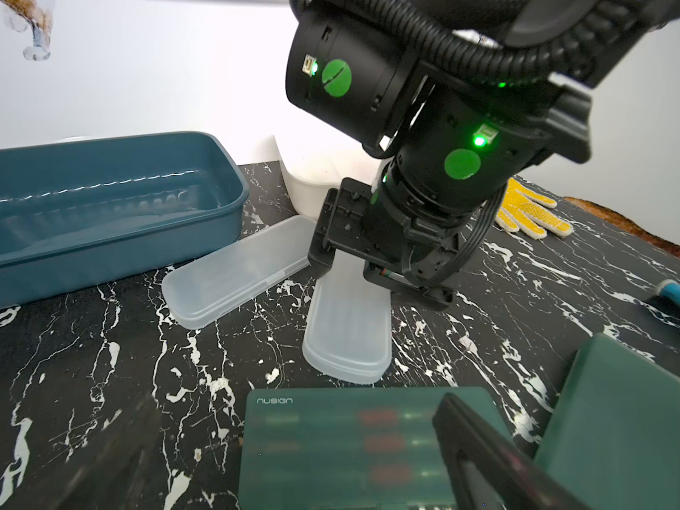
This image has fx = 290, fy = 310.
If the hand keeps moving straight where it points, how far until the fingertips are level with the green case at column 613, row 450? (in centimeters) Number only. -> 6
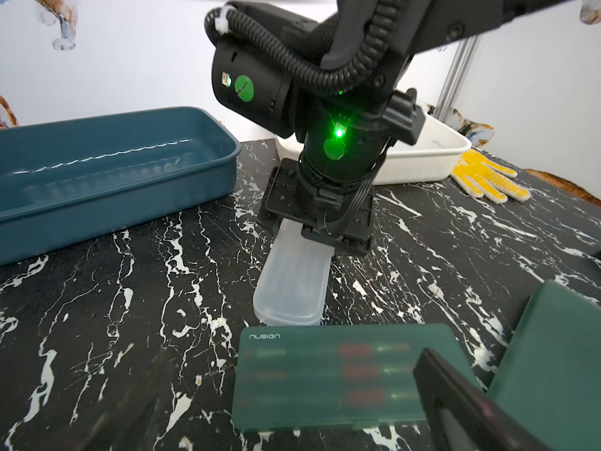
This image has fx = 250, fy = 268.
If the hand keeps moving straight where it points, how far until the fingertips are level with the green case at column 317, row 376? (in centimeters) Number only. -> 7
